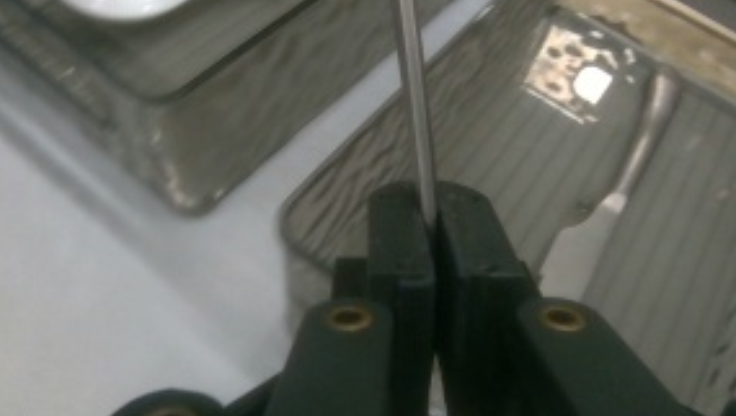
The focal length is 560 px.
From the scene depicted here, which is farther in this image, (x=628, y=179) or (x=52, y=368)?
(x=628, y=179)

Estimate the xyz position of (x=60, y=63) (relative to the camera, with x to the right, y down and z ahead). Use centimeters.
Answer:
(-10.4, -4.9, 18.9)

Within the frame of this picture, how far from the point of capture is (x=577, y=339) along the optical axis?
0.066 meters

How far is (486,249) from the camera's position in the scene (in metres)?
0.080

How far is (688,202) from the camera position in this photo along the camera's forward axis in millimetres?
273

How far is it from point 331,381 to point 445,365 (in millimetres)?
27

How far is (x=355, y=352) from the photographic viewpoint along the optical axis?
63 mm

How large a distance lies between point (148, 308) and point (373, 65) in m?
0.156

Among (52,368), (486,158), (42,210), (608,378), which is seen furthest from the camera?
(486,158)

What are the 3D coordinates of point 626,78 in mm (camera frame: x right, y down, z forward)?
(146, -73, 312)

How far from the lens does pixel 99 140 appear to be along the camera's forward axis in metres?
0.236

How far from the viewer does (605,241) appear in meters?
0.254

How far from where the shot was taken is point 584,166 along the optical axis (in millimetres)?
277

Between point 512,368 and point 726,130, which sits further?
point 726,130

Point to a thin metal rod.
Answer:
(404, 34)

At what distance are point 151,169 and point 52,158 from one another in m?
0.058

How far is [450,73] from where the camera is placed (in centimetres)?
21.9

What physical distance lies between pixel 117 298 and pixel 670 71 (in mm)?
309
